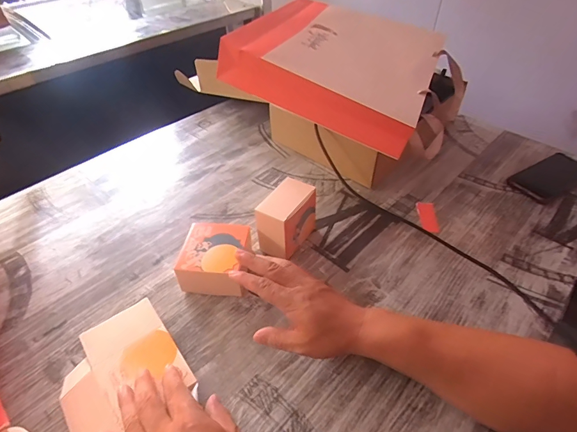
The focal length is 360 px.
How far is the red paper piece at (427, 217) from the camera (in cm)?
59.6
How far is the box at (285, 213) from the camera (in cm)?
53.4
